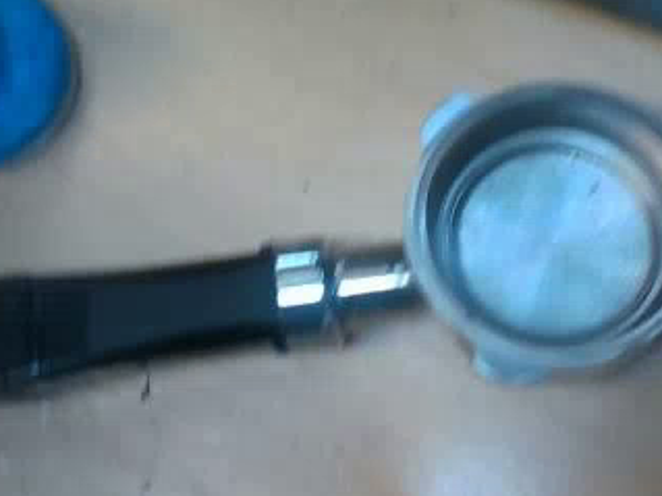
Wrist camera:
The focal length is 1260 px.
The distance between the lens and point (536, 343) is 24.7 cm.
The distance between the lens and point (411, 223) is 24.9 cm.
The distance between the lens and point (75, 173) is 31.1 cm.
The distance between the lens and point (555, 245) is 26.8 cm.
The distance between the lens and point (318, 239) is 29.3 cm.
